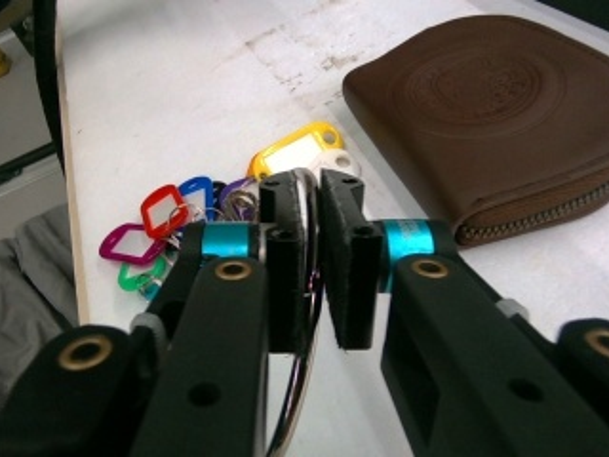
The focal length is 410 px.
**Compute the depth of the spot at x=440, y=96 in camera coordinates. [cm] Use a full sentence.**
The distance between the lens and the spot at x=440, y=96 is 17.3 cm.

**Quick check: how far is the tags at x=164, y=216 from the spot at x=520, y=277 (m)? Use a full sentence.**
The actual distance between the tags at x=164, y=216 and the spot at x=520, y=277 is close to 0.152 m.

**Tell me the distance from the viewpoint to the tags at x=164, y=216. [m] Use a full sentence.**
In this image, the depth of the tags at x=164, y=216 is roughly 0.196 m.

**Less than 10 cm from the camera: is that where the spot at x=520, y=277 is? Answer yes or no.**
No

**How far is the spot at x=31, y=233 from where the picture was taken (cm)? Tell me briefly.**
The spot at x=31, y=233 is at a depth of 36.5 cm.

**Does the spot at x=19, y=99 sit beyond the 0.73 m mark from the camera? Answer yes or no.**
Yes

